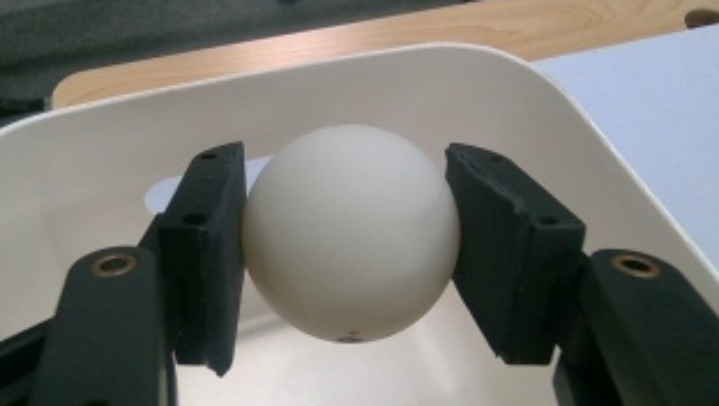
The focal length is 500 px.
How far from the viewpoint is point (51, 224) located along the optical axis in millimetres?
155

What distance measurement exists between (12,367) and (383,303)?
0.064 m

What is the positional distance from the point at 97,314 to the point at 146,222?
0.122m

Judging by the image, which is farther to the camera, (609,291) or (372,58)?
(372,58)

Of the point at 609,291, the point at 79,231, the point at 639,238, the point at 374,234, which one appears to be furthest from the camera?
the point at 79,231

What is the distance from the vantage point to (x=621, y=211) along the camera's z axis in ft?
0.466

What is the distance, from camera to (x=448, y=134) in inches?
7.32

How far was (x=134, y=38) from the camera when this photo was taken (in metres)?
1.380

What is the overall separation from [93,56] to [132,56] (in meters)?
0.107

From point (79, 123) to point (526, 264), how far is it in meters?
0.124

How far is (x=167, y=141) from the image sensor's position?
0.153m

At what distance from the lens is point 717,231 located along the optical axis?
32.1 centimetres

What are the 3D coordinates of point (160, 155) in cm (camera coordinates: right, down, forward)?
(-6.4, -1.5, 15.6)

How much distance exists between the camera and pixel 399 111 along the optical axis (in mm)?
179

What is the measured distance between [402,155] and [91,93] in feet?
1.089

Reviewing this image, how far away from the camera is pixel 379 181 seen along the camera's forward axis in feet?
0.338

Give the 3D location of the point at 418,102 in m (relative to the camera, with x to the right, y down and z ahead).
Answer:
(0.020, -0.034, 0.177)

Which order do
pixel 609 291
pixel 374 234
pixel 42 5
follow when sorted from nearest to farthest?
pixel 609 291 → pixel 374 234 → pixel 42 5

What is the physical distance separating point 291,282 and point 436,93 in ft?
0.329

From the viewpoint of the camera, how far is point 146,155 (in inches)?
6.08

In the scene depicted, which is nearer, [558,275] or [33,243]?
[558,275]

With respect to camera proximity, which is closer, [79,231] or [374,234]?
[374,234]

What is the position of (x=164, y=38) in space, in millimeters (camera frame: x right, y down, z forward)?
(-553, -467, 1391)
